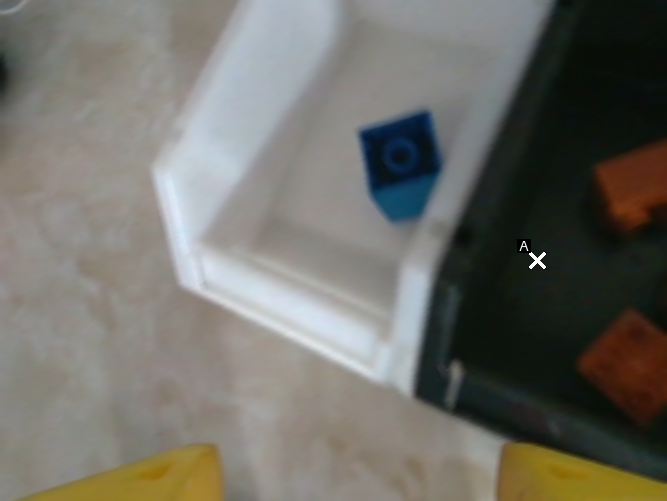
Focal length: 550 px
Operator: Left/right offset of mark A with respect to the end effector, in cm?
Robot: 7.9 centimeters to the right
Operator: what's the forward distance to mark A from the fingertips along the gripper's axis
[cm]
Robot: roughly 14.7 centimeters
